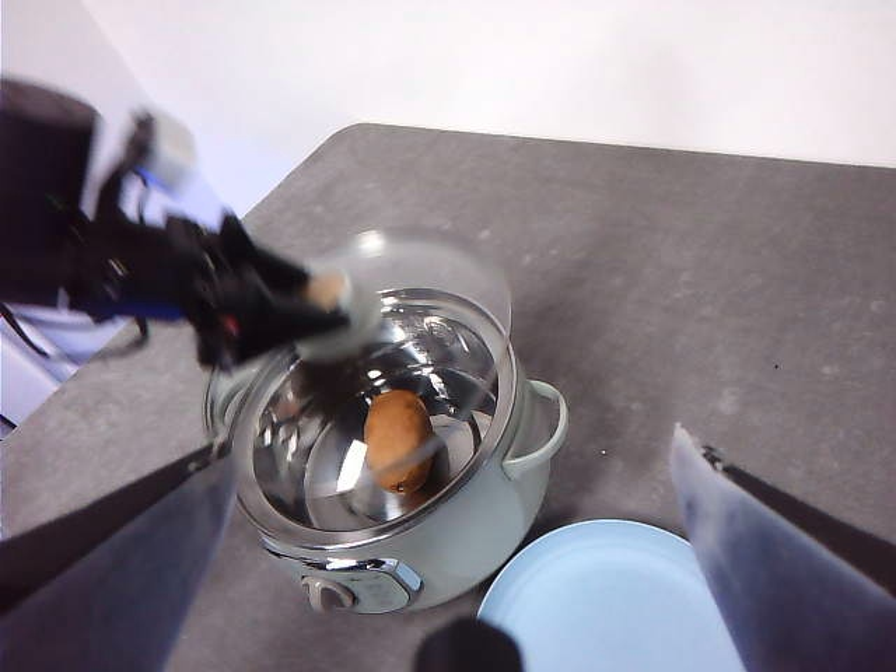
Input: Is the plate located at [598, 595] within reach for the gripper fingertips if they can only go 200 mm in a straight line? Answer yes or no.
Output: Yes
Input: What horizontal direction in the frame should the potato located at [396, 427] be shifted so that it lines up with the gripper?
Output: right
Input: versus the plate located at [598, 595], is the potato located at [396, 427] farther or closer in camera depth?
Output: farther
